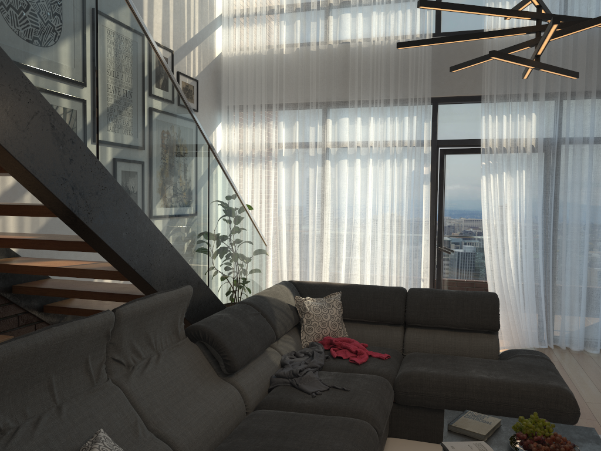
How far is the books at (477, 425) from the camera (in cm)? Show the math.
Endpoints: (447, 429), (500, 420)
Real size ≈ 25.8 cm
Size in the image = √((500 − 447)² + (429 − 420)²) = 54 px
Focal length ≈ 520 px
Distance from the camera = focal length × real size / size in the image = 520 × 25.8 / 54 = 248.4 cm
